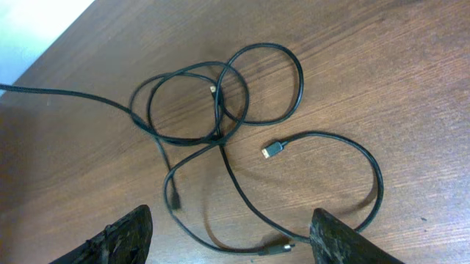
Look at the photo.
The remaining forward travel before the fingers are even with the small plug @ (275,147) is 0.210 meters.
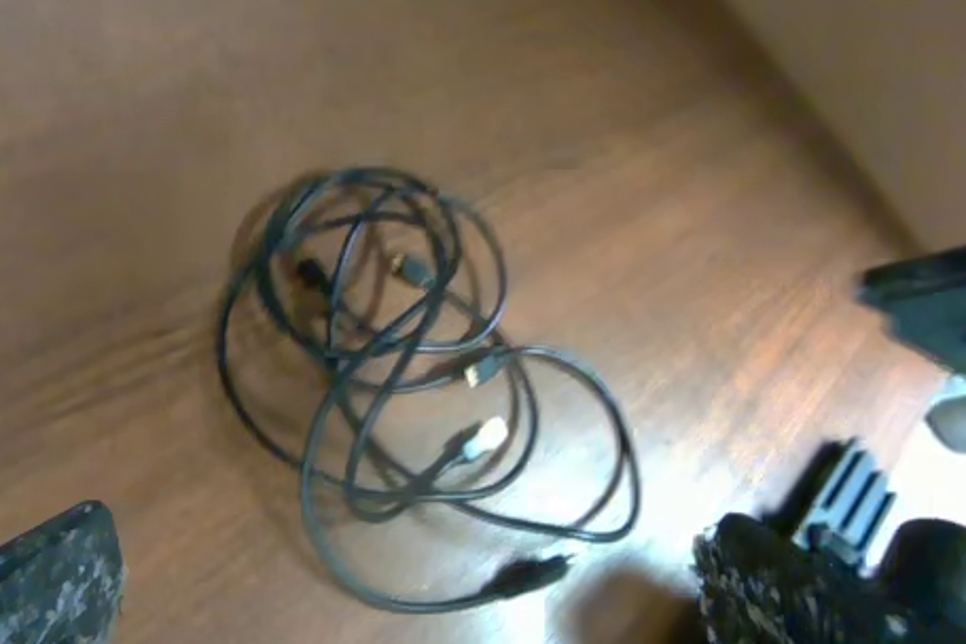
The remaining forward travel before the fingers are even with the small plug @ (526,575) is 0.232 meters.
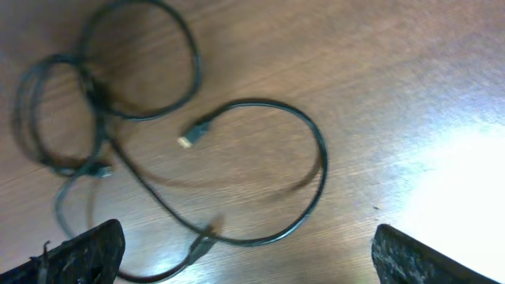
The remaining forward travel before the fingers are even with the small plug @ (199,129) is 0.165 meters.
